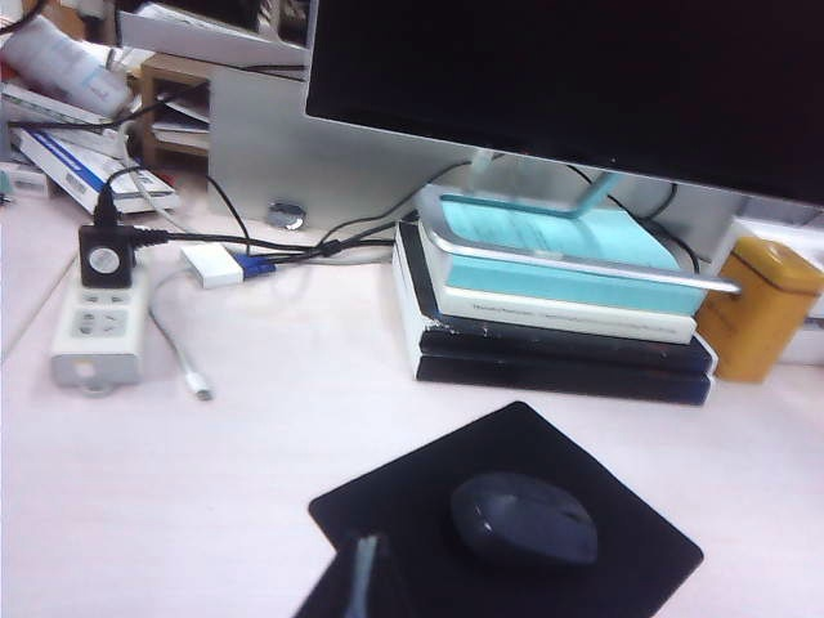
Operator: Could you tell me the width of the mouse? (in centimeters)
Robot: 5.9
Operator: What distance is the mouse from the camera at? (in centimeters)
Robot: 36.0
